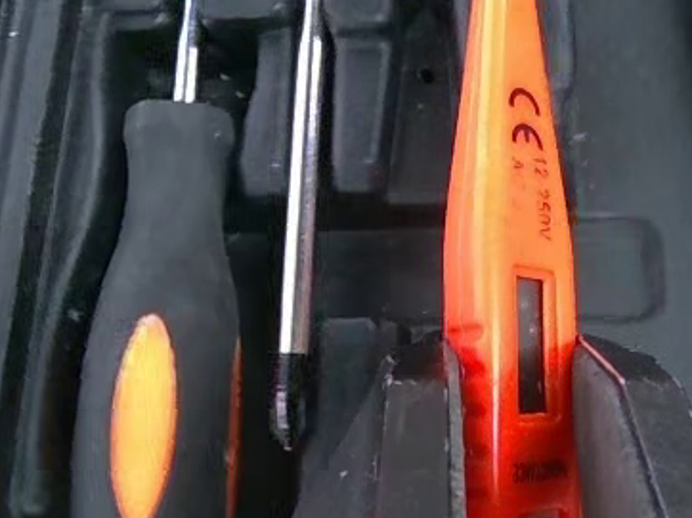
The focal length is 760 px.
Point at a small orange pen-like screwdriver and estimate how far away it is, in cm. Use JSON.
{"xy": [513, 243], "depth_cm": 9.7}
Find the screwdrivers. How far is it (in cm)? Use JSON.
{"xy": [153, 415], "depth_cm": 10.9}
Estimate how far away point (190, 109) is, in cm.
12.6
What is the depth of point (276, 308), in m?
0.12
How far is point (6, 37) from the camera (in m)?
0.13
